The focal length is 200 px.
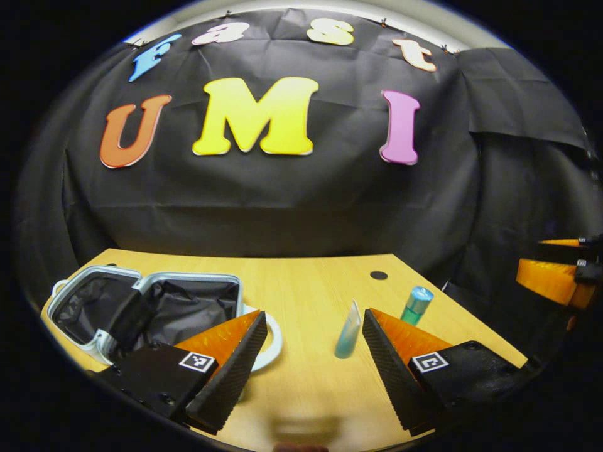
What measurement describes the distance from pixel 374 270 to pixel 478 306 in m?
0.469

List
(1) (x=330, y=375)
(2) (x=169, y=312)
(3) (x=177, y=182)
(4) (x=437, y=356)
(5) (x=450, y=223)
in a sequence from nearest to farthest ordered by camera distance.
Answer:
(4) (x=437, y=356)
(1) (x=330, y=375)
(2) (x=169, y=312)
(3) (x=177, y=182)
(5) (x=450, y=223)

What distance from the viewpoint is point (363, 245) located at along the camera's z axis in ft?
2.042

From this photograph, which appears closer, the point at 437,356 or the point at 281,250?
the point at 437,356

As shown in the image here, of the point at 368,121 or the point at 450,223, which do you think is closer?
the point at 368,121

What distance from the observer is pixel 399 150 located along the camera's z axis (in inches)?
20.59

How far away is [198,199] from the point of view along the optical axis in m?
0.510

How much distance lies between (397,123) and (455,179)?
32.2cm

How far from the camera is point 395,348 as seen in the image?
0.251ft

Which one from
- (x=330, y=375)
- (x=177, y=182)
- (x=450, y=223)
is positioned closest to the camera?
(x=330, y=375)

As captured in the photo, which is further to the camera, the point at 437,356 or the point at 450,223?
the point at 450,223

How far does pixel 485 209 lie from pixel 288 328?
0.762 metres

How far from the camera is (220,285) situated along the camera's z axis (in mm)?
355

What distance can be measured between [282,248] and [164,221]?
389 millimetres

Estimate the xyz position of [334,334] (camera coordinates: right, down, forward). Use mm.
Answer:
(53, 216, 297)

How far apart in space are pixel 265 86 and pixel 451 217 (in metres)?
0.806

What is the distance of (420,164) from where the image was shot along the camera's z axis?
54.4 cm

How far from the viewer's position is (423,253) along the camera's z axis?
653 mm

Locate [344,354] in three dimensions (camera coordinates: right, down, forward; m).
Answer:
(0.060, 0.224, 0.241)

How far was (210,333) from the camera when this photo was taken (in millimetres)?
95

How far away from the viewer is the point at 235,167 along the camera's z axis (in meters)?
0.497

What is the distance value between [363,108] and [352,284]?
56.6 cm

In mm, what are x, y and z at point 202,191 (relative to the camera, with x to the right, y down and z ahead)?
(-279, -108, 504)
